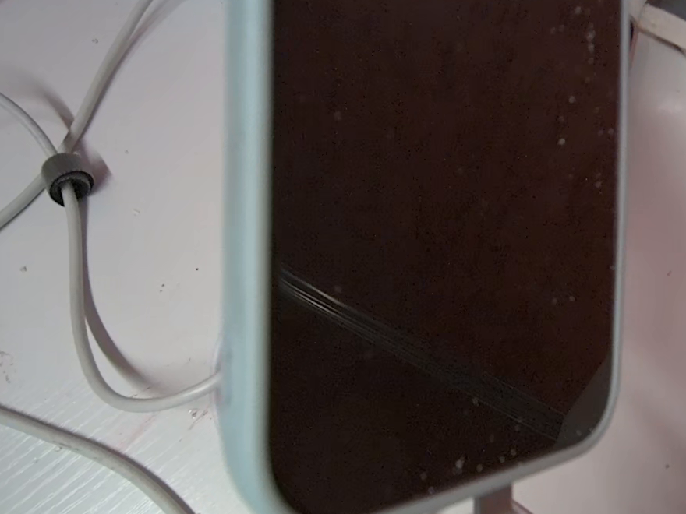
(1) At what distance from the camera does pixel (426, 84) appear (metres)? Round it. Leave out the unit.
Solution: 0.07
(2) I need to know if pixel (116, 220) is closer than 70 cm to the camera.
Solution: yes
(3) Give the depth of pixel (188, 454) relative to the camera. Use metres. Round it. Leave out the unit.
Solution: 0.23
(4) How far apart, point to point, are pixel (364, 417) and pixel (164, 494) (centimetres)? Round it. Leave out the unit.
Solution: 18
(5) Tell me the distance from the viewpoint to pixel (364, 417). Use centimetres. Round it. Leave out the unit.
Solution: 7
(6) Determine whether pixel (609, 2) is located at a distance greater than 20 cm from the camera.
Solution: no
